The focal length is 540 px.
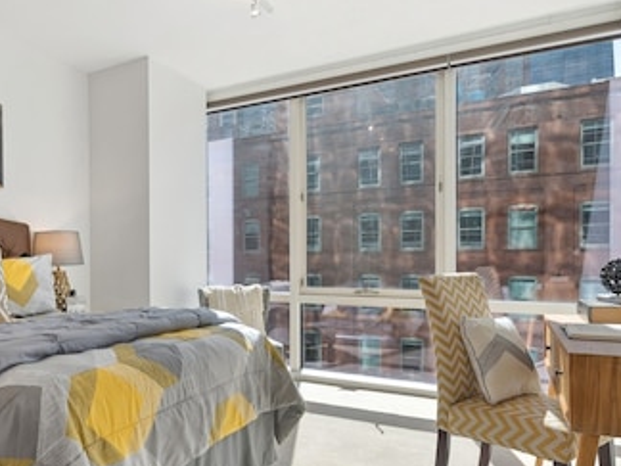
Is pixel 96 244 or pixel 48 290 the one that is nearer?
pixel 48 290

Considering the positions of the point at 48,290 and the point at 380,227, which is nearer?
the point at 48,290

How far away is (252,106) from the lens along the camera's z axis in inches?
184

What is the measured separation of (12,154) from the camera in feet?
11.0

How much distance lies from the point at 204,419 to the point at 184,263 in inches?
97.8

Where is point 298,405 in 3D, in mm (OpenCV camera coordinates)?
(-69, 799, 2479)

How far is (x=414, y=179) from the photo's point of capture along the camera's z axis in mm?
4193

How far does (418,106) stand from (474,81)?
0.37 metres

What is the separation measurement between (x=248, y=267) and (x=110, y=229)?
1244 mm

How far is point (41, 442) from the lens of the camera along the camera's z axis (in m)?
1.15

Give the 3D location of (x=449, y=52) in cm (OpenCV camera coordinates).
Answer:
(87, -119, 400)

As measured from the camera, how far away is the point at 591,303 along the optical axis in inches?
103

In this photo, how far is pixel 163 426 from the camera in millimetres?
1587

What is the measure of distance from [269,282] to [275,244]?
1.08 ft

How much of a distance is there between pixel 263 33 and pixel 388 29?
0.80 metres

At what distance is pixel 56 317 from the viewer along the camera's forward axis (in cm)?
222

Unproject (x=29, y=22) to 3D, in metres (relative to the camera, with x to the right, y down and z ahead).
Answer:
(-1.75, -1.32, 3.20)

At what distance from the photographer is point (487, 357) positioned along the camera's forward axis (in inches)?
87.9

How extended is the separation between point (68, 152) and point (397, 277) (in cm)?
262

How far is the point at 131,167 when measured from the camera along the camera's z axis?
386 cm

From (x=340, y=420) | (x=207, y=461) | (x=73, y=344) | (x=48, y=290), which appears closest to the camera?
(x=73, y=344)

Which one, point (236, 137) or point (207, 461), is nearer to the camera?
point (207, 461)

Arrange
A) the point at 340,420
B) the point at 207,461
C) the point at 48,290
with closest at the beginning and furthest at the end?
1. the point at 207,461
2. the point at 48,290
3. the point at 340,420
